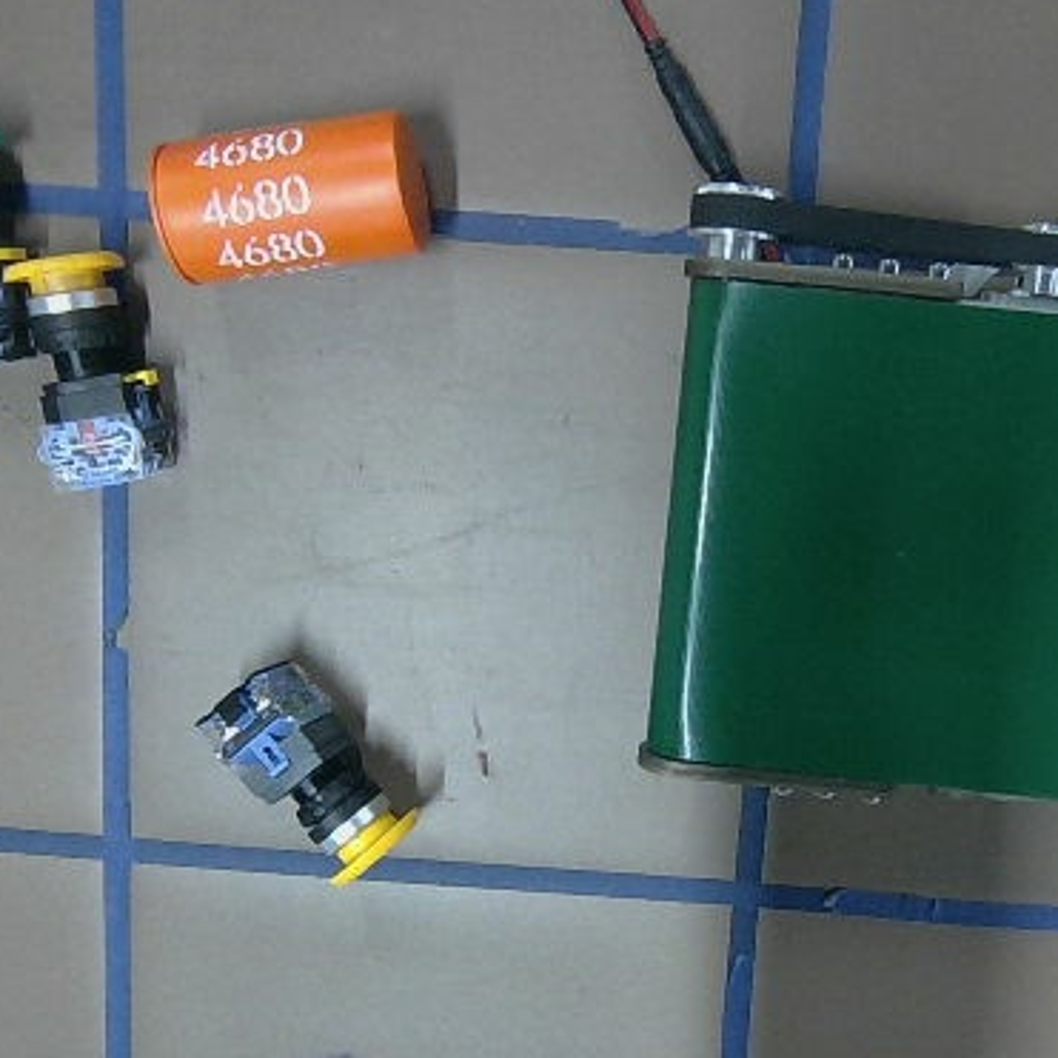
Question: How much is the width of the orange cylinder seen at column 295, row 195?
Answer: Approximately 43 mm.

